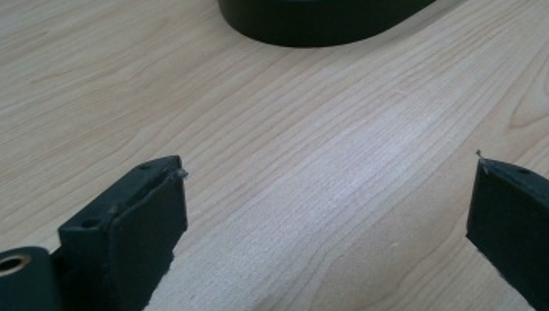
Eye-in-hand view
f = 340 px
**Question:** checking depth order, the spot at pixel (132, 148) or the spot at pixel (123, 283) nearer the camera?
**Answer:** The nearer one is the spot at pixel (123, 283).

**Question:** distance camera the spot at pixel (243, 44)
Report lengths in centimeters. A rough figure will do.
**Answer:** That's 22 centimeters.

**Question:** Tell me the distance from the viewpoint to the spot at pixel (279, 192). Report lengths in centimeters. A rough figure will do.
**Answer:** About 15 centimeters from the camera.

